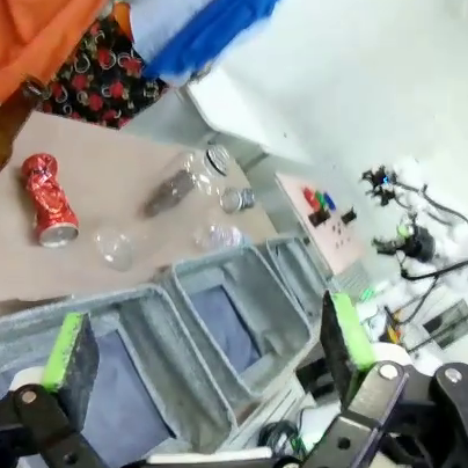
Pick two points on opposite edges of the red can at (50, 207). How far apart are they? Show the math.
Actual size ~ 12.4 cm
Edges: (38, 154), (60, 245)
Size in the image = sqrt((60 - 38)**2 + (245 - 154)**2) = 94 px
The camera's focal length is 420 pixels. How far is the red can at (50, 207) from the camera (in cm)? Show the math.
Distance = focal length * actual size / size in the image = 420 * 12.4 / 94 = 55.4 cm
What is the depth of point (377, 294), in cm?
207.3
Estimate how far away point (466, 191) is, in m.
3.02
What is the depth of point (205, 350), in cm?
52.2
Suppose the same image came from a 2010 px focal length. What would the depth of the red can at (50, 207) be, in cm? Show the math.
Distance = focal length * actual size / size in the image = 2010 * 12.4 / 94 = 265.1 cm
